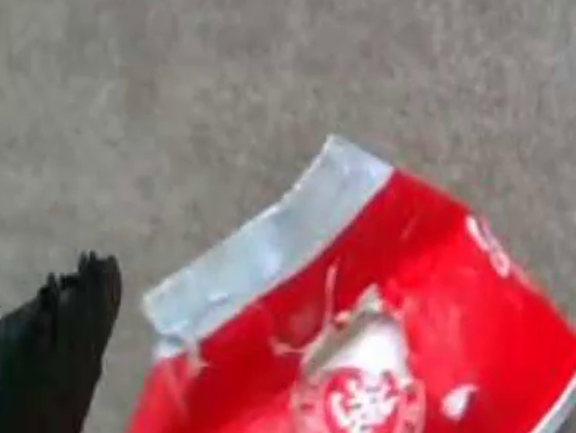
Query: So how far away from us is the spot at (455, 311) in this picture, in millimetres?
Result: 223 millimetres
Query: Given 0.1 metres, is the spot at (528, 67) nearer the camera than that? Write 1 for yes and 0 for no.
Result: 0
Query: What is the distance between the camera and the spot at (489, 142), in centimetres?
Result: 30.3 centimetres
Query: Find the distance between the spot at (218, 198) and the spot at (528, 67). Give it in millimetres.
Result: 146 millimetres
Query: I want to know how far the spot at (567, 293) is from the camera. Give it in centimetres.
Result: 26.1 centimetres
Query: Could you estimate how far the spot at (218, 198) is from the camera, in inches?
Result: 11.8 inches
